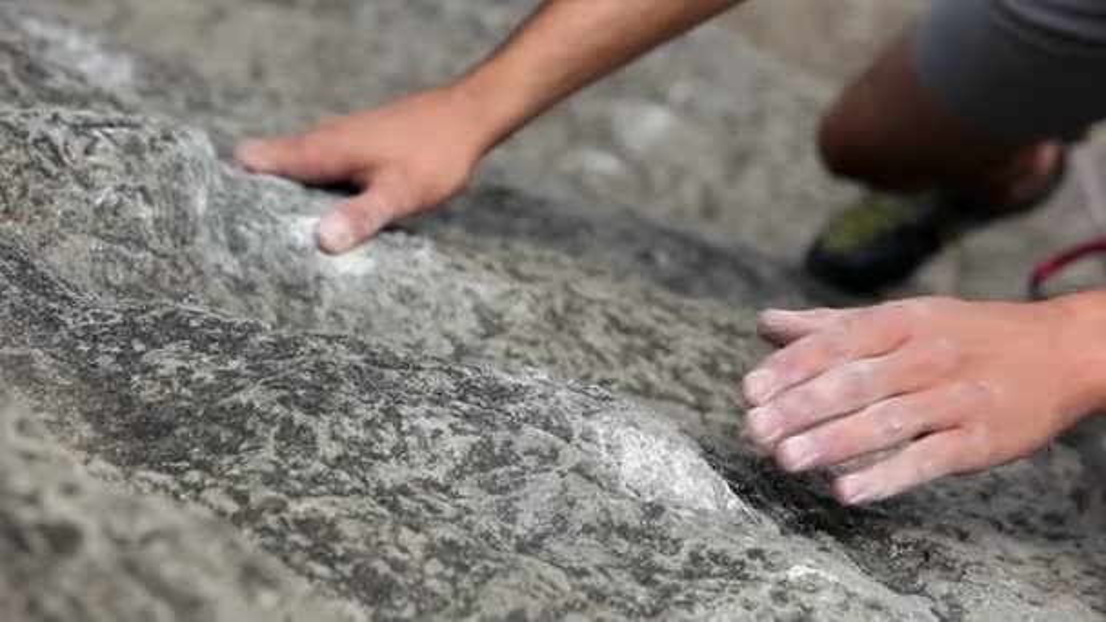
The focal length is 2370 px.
Looking at this photo, what's the depth of the climbing shoe? Reply in plain English.

1.91 m, roughly.

